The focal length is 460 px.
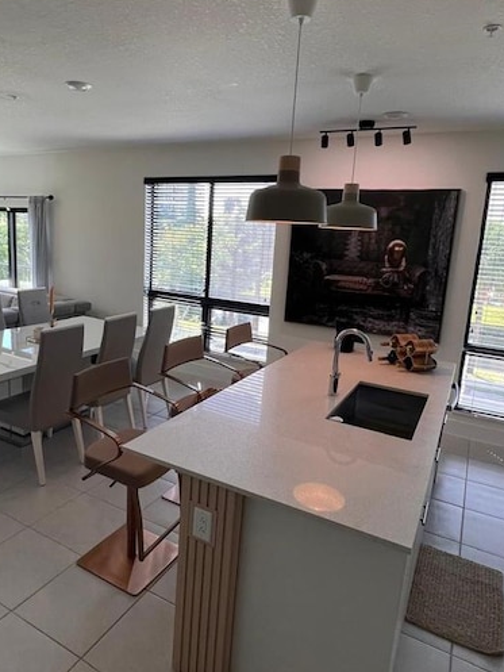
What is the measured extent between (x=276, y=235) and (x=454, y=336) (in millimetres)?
1881

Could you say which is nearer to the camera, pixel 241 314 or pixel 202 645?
pixel 202 645

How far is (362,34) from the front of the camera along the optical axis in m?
2.04

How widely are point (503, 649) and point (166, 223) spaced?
453 centimetres

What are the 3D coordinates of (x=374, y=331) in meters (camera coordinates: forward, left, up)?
(4.31, -1.11, 0.05)

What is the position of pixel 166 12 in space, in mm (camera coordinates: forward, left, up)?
(1858, 366, 1372)

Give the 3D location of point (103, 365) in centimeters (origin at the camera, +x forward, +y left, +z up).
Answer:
(244, 82, -16)

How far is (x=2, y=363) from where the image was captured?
10.3 ft

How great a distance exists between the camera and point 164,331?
4.03m

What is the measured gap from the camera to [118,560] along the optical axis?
2361 millimetres

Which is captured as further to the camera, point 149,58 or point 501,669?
point 149,58

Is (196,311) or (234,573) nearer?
(234,573)

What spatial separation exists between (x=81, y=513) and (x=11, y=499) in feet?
1.58

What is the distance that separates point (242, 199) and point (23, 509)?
136 inches

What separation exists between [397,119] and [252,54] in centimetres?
171

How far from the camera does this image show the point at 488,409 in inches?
163

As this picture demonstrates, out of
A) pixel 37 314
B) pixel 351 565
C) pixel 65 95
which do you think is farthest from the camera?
pixel 37 314

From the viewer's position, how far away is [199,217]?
496 centimetres

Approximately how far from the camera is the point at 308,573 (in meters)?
1.55

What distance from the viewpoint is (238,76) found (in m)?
2.65

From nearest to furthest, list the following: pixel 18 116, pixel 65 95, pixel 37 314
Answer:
pixel 65 95
pixel 18 116
pixel 37 314

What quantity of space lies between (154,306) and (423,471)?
4.20 metres

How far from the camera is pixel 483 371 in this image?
412cm
